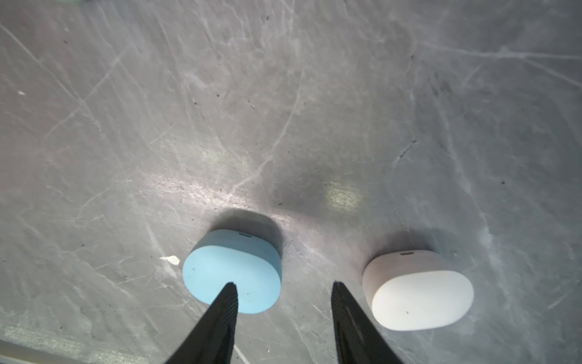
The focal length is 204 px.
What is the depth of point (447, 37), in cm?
10.7
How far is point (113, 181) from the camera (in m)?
0.132
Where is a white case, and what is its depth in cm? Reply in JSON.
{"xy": [418, 292], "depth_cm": 11.8}
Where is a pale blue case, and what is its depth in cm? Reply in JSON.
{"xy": [226, 261], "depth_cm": 11.8}
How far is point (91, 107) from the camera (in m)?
0.120
